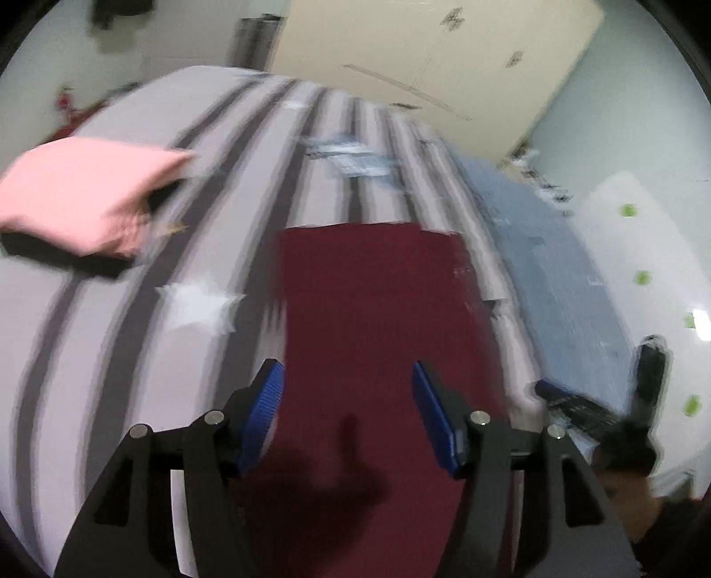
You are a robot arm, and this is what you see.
Guess how far the striped bed @ (133,355) is from the lens. Give it in inches. A rough figure will do. Number only.
7
I'd like the distance from the camera to pixel (363,108). Give it in inches. A rough figure will do. Number only.
26
Can you tell me which is farther away, the maroon T-shirt @ (378,311) or pixel (509,246)?
pixel (509,246)
